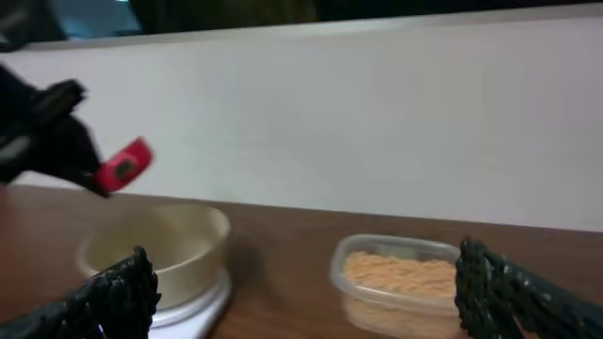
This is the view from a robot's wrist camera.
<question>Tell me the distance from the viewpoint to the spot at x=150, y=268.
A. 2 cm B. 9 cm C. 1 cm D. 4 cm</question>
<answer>B</answer>
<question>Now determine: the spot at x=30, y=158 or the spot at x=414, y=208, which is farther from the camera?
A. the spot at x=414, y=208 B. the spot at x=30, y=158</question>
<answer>A</answer>
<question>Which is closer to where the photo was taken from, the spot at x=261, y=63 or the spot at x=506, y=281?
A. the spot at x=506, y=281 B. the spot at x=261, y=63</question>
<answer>A</answer>
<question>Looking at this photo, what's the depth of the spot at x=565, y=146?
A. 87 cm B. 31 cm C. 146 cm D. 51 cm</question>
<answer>D</answer>
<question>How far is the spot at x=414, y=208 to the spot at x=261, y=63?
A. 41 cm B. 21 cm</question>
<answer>A</answer>
